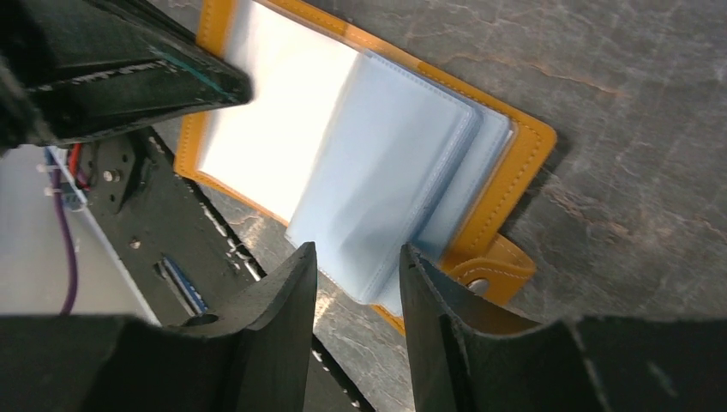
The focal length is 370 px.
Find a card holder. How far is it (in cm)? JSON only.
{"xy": [402, 128], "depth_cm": 14.1}
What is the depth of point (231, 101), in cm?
17.1
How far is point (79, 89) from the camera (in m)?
0.15
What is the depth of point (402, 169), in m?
0.14
